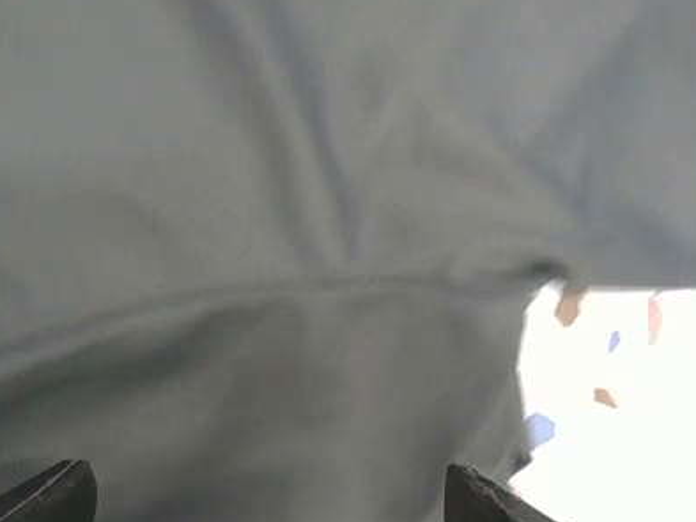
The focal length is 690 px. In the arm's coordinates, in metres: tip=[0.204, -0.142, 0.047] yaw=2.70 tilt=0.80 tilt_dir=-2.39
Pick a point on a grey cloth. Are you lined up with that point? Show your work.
Grey cloth: pixel (201, 216)
Going straight down, the gripper lands at: (218, 438)
Error right in the picture ≈ -0.005 m
Error up in the picture ≈ 0.058 m
Picture right, in the arm's axes = (cos(yaw), sin(yaw)) = (cos(2.70), sin(2.70)) = (-0.904, 0.427)
Picture up, in the arm's axes = (-sin(yaw), cos(yaw)) = (-0.427, -0.904)
Move = error right * picture right + error up * picture up = -0.005 * (-0.904, 0.427) + 0.058 * (-0.427, -0.904) = (-0.020, -0.055) m
New position = tip + move = (0.204, -0.142) + (-0.020, -0.055) = (0.184, -0.197) m
Distance to move = sqrt((-0.020)^2 + (-0.055)^2) = 0.059 m
Lined up (within 0.02 m)? 0.059 >= 0.02, so no
